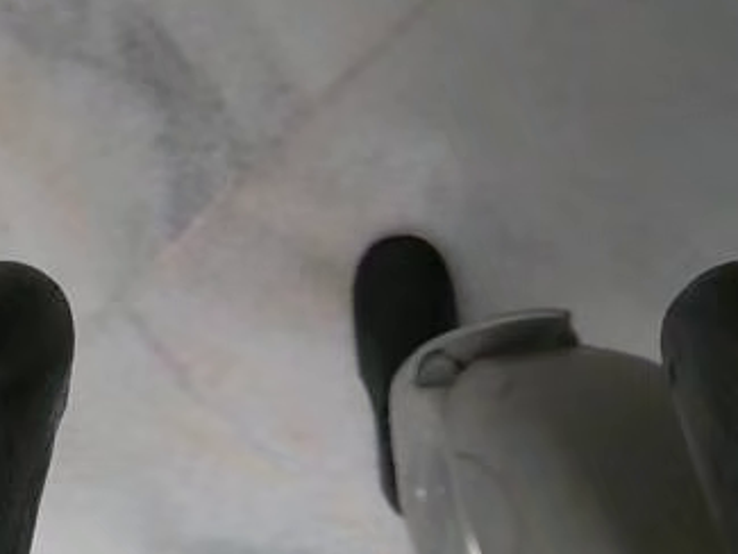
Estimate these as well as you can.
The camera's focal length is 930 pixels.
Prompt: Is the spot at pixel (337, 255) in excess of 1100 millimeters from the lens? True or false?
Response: False

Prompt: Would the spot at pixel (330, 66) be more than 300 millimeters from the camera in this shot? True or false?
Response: True

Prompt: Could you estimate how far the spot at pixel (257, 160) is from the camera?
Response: 607 millimeters

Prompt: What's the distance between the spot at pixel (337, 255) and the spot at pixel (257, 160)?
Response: 83 millimeters

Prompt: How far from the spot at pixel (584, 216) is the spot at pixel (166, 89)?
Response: 290 millimeters

